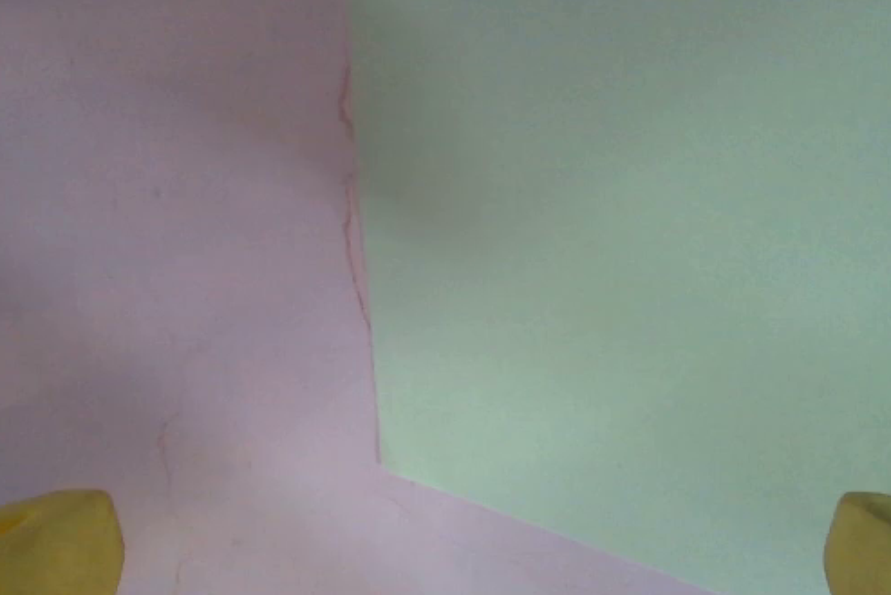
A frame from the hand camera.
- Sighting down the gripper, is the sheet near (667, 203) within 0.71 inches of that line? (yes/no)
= No
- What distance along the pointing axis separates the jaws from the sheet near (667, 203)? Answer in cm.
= 3.8
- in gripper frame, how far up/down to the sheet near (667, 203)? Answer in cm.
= up: 3.1
